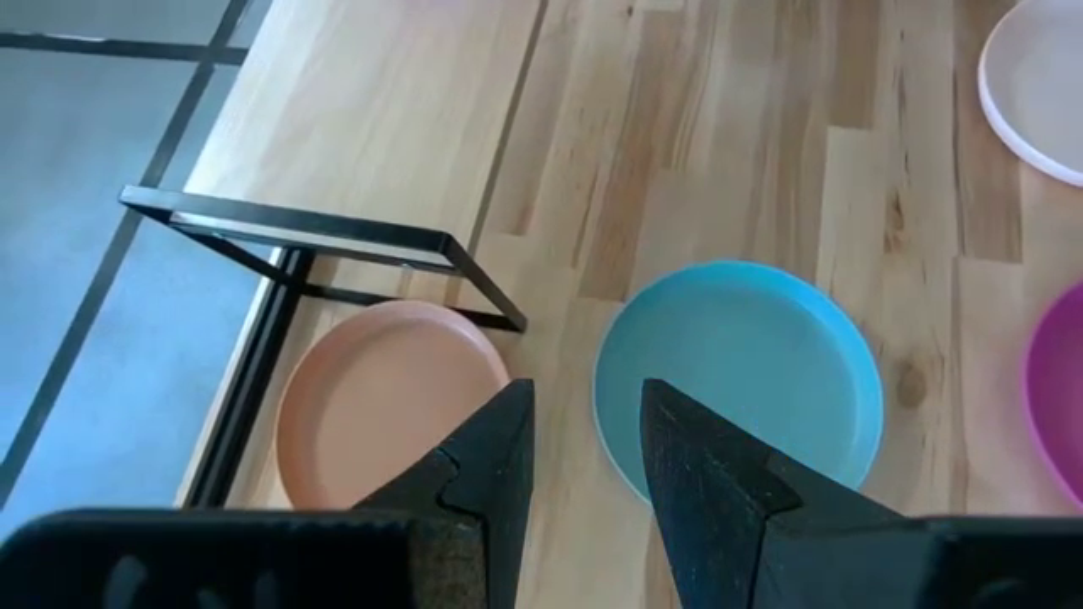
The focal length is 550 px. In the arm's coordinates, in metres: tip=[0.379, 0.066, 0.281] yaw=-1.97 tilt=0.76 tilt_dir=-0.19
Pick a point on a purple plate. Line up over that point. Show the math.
Purple plate: at (1055, 356)
Spot straight below the gripper: (646, 495)
Error right in the picture ≈ 0.265 m
Error up in the picture ≈ 0.078 m
Picture right, in the arm's axes = (cos(yaw), sin(yaw)) = (cos(-1.97), sin(-1.97)) = (-0.389, -0.921)
Picture up, in the arm's axes = (-sin(yaw), cos(yaw)) = (0.921, -0.389)
Move = error right × picture right + error up × picture up = 0.265 × (-0.389, -0.921) + 0.078 × (0.921, -0.389) = (-0.031, -0.274) m
New position = tip + move = (0.379, 0.066) + (-0.031, -0.274) = (0.348, -0.208) m
Distance to move = √((-0.031)² + (-0.274)²) = 0.276 m
Lined up to begin with (within 0.02 m)? 0.276 ≥ 0.02, so no
